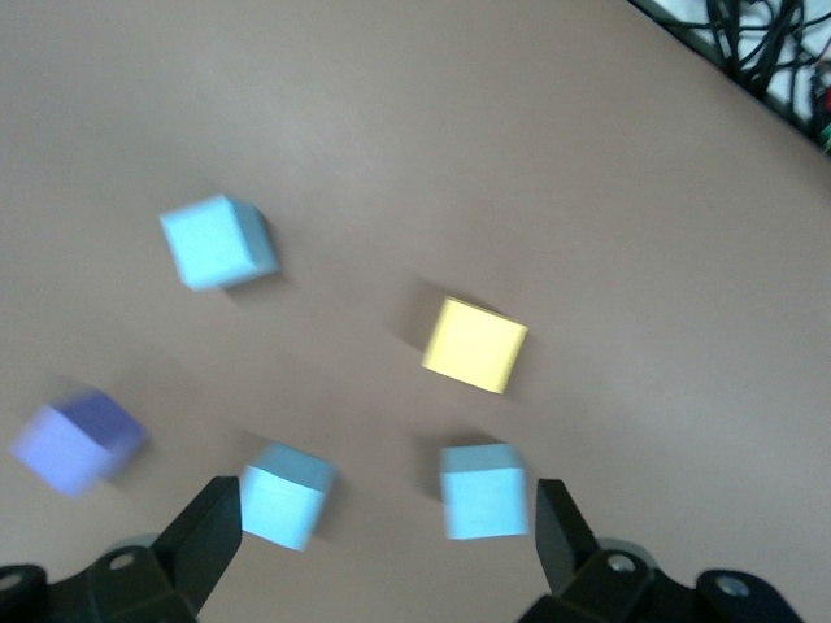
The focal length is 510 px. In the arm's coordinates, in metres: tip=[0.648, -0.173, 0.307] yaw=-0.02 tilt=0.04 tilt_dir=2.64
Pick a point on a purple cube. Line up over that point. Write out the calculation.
Purple cube: pixel (75, 441)
Spot straight below the gripper: (421, 360)
Gap right in the image ≈ -0.304 m
Gap up in the image ≈ -0.061 m
Image right, in the arm's axes = (cos(yaw), sin(yaw)) = (cos(-0.02), sin(-0.02)) = (1.000, -0.020)
Image up, in the arm's axes = (-sin(yaw), cos(yaw)) = (0.020, 1.000)
Move = gap right × image right + gap up × image up = -0.304 × (1.000, -0.020) + (-0.061) × (0.020, 1.000) = (-0.305, -0.055) m
Target = tip + move = (0.648, -0.173) + (-0.305, -0.055) = (0.343, -0.228) m
Distance to move = √((-0.305)² + (-0.055)²) = 0.310 m
Lined up already (within 0.02 m)? 0.310 ≥ 0.02, so no
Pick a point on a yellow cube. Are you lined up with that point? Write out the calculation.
Yellow cube: pixel (474, 344)
Spot straight below the gripper: (421, 360)
Gap right in the image ≈ 0.046 m
Gap up in the image ≈ 0.023 m
Image right, in the arm's axes = (cos(yaw), sin(yaw)) = (cos(-0.02), sin(-0.02)) = (1.000, -0.020)
Image up, in the arm's axes = (-sin(yaw), cos(yaw)) = (0.020, 1.000)
Move = gap right × image right + gap up × image up = 0.046 × (1.000, -0.020) + 0.023 × (0.020, 1.000) = (0.046, 0.022) m
Target = tip + move = (0.648, -0.173) + (0.046, 0.022) = (0.694, -0.151) m
Distance to move = √(0.046² + 0.022²) = 0.051 m
Lined up (within 0.02 m)? 0.051 ≥ 0.02, so no
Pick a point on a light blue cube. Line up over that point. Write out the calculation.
Light blue cube: pixel (217, 236)
Spot straight below the gripper: (421, 360)
Gap right in the image ≈ -0.163 m
Gap up in the image ≈ 0.114 m
Image right, in the arm's axes = (cos(yaw), sin(yaw)) = (cos(-0.02), sin(-0.02)) = (1.000, -0.020)
Image up, in the arm's axes = (-sin(yaw), cos(yaw)) = (0.020, 1.000)
Move = gap right × image right + gap up × image up = -0.163 × (1.000, -0.020) + 0.114 × (0.020, 1.000) = (-0.161, 0.117) m
Target = tip + move = (0.648, -0.173) + (-0.161, 0.117) = (0.487, -0.056) m
Distance to move = √((-0.161)² + 0.117²) = 0.199 m
Lined up already (within 0.02 m)? 0.199 ≥ 0.02, so no
